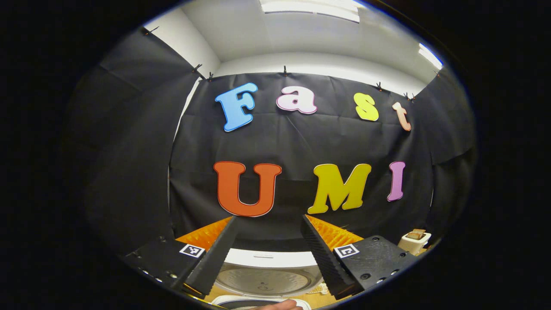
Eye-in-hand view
**What is the distance between the camera and point (333,94)? Roughly is fine.**
around 712 millimeters

**Camera distance of point (373,168)? Roughly is fine.**
around 604 millimeters

**Where along the depth axis is point (326,184), counting from the camera? Roughly is fine.**
around 610 millimeters

